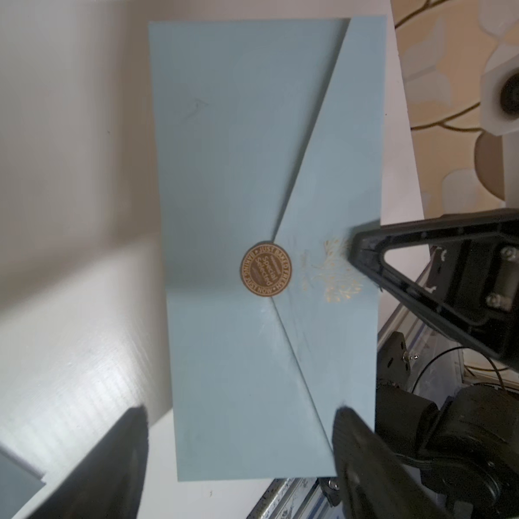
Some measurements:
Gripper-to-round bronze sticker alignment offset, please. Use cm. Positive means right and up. (+1.1, +1.8)
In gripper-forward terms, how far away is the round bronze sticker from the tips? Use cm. 6.4
